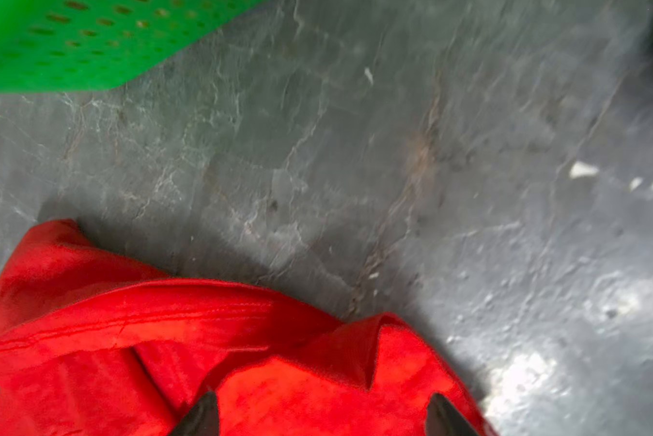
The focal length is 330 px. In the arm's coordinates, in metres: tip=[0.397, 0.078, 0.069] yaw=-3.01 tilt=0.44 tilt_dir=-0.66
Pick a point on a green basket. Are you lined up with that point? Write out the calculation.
Green basket: at (84, 35)
Where the gripper would land: (362, 317)
Gap right in the picture ≈ -0.077 m
Gap up in the picture ≈ 0.101 m
Picture right, in the arm's axes = (cos(yaw), sin(yaw)) = (cos(-3.01), sin(-3.01)) = (-0.991, -0.131)
Picture up, in the arm's axes = (-sin(yaw), cos(yaw)) = (0.131, -0.991)
Move = gap right · picture right + gap up · picture up = -0.077 · (-0.991, -0.131) + 0.101 · (0.131, -0.991) = (0.090, -0.090) m
Target = tip + move = (0.397, 0.078) + (0.090, -0.090) = (0.487, -0.012) m
Distance to move = √(0.090² + (-0.090)²) = 0.127 m
Lined up (within 0.02 m)? 0.127 ≥ 0.02, so no
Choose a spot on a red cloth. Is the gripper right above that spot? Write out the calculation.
Red cloth: at (106, 343)
Where the gripper would land: (362, 317)
Gap right in the picture ≈ -0.125 m
Gap up in the picture ≈ -0.018 m
Picture right, in the arm's axes = (cos(yaw), sin(yaw)) = (cos(-3.01), sin(-3.01)) = (-0.991, -0.131)
Picture up, in the arm's axes = (-sin(yaw), cos(yaw)) = (0.131, -0.991)
Move = gap right · picture right + gap up · picture up = -0.125 · (-0.991, -0.131) + (-0.018) · (0.131, -0.991) = (0.122, 0.034) m
Target = tip + move = (0.397, 0.078) + (0.122, 0.034) = (0.519, 0.112) m
Distance to move = √(0.122² + 0.034²) = 0.127 m
Lined up (within 0.02 m)? 0.127 ≥ 0.02, so no
